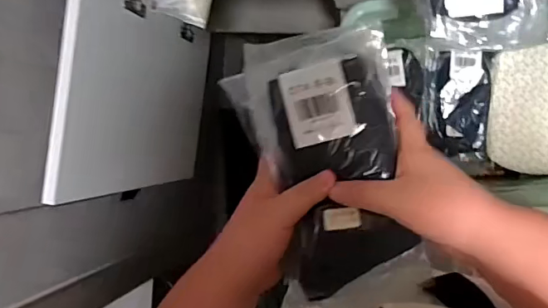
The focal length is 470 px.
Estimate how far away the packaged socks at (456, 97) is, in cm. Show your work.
Opposite edges: (458, 50), (451, 157)
Actual span ≈ 16.5 cm
Span in pixels = √((458 − 451)² + (157 − 50)²) = 107 px
Depth = focal length × actual span ÷ span in pixels = 470 × 16.5 ÷ 107 = 72.5 cm
